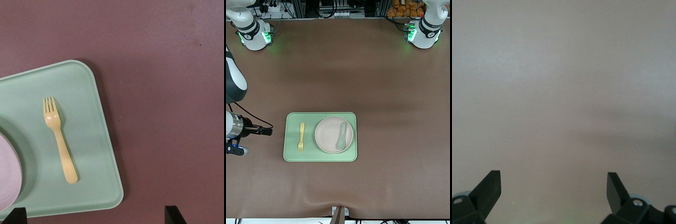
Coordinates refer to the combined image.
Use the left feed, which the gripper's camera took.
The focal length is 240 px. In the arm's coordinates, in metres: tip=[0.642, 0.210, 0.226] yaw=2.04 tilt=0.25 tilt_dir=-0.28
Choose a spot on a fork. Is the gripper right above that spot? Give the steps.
Fork: at (60, 138)
Going straight down, the gripper lands at: (127, 120)
Offset right in the image ≈ -0.114 m
Offset up in the image ≈ -0.034 m
Image right, in the arm's axes = (cos(yaw), sin(yaw)) = (cos(2.04), sin(2.04)) = (-0.452, 0.892)
Image up, in the arm's axes = (-sin(yaw), cos(yaw)) = (-0.892, -0.452)
Move = offset right × image right + offset up × image up = -0.114 × (-0.452, 0.892) + (-0.034) × (-0.892, -0.452) = (0.082, -0.086) m
New position = tip + move = (0.642, 0.210) + (0.082, -0.086) = (0.724, 0.124) m
Distance to move = √(0.082² + (-0.086)²) = 0.119 m
Lined up (within 0.02 m)? 0.119 ≥ 0.02, so no
